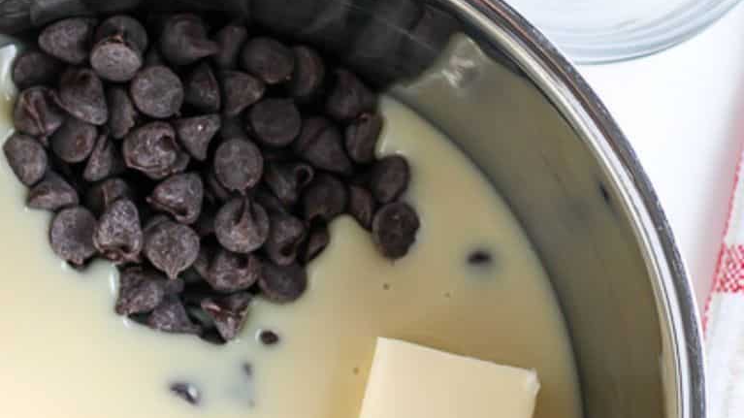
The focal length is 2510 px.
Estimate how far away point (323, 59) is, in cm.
51.1
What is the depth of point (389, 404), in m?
0.496
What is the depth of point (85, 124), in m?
0.504
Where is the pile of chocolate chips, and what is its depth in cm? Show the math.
Pixel: (200, 161)
Edge pixels: (15, 112), (416, 224)
Apparent size = √((416 - 15)² + (224 - 112)²) = 416 px
Real size ≈ 8.4 cm
Distance = focal length × real size / apparent size = 2510 × 8.4 / 416 = 50.7 cm
